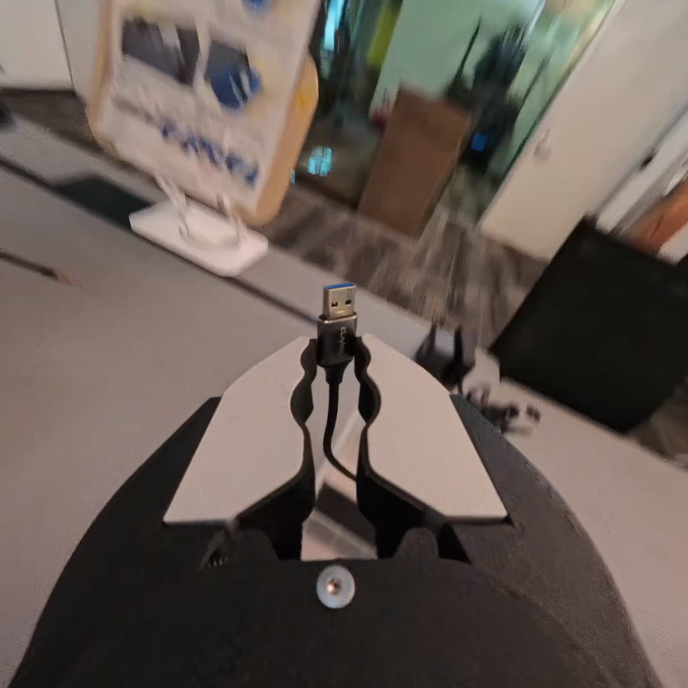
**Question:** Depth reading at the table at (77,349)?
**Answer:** 40.9 cm

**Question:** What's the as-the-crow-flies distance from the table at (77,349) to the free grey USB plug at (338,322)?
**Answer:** 42.9 cm

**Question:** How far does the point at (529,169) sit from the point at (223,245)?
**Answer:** 375.9 cm

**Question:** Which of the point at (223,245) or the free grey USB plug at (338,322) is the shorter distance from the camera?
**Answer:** the free grey USB plug at (338,322)

